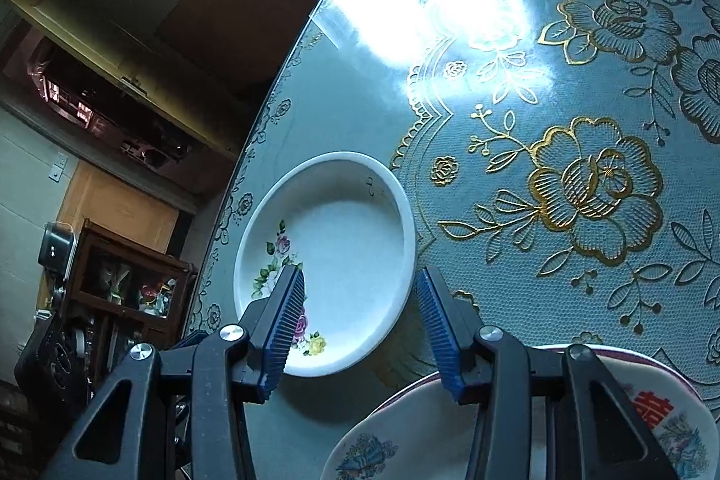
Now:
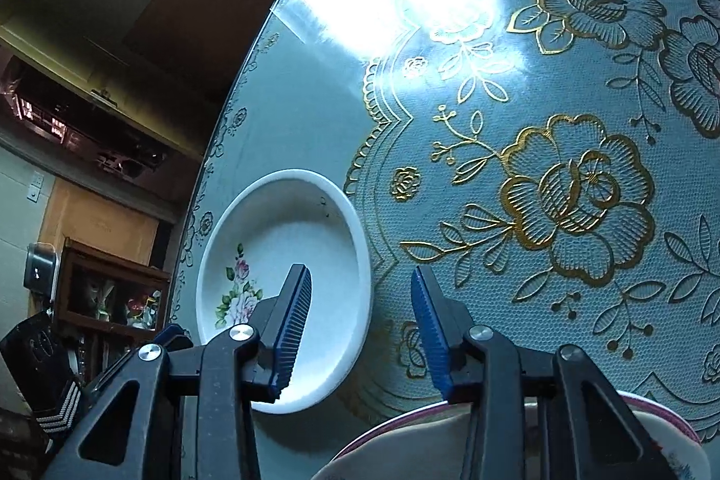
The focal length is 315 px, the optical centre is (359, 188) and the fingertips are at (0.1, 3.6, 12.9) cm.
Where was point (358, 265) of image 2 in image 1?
[403, 236]
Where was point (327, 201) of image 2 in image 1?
[375, 181]
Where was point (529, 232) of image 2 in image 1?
[553, 215]
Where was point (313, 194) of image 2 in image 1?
[361, 175]
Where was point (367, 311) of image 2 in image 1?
[409, 281]
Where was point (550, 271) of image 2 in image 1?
[571, 251]
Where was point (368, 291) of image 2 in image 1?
[412, 260]
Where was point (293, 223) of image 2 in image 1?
[337, 202]
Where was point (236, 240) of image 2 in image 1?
[278, 218]
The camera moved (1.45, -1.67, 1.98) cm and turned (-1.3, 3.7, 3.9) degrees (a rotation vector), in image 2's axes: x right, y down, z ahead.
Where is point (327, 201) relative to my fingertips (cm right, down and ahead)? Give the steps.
Match in image 1: (375, 181)
Lens distortion: small
Without the rotation = (375, 181) rotated by (1.3, -3.7, -3.9) degrees = (354, 173)
Parallax in y = 173 - 201 = -28 px
Pixels from centre = 173 - 188 = -15 px
Depth = (focal length · move down - pixels from centre · move ahead) / parallax = (315 · (-1.67) - (-15) · 1.98) / (-28) = (-526.05 - (-29.7)) / (-28) = -496.35 / (-28) = 17.7 cm
Right of the camera = (x - centre x) · depth / focal length = (327 - 359) · 17.7 / 315 = -1.8 cm
Down from the camera = (y - centre y) · depth / focal length = (201 - 188) · 17.7 / 315 = 0.7 cm
Offset = (right, down, depth) - fingertips = (-1.8, 0.7, 17.7) - (0.1, 3.6, 12.9) = (-1.9, -2.9, 4.8) cm
Between the fingers? no
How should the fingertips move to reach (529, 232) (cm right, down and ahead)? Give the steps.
Match in image 1: (553, 215)
Lens distortion: large, but it mostly cancels out here
Without the rotation = (553, 215) rotated by (1.3, -3.7, -3.9) degrees = (527, 195)
Parallax in y = 195 - 232 = -37 px
Pixels from centre = 195 - 188 = 7 px
Depth = (focal length · move down - pixels from centre · move ahead) / parallax = (315 · (-1.67) - 7 · 1.98) / (-37) = (-526.05 - 13.86) / (-37) = -539.91 / (-37) = 14.6 cm
Right of the camera ≈ 8.8 cm
Down from the camera ≈ 2.3 cm
Offset = (right, down, depth) - fingertips = (8.8, 2.3, 14.6) - (0.1, 3.6, 12.9) = (8.7, -1.3, 1.7) cm
Between the fingers? no
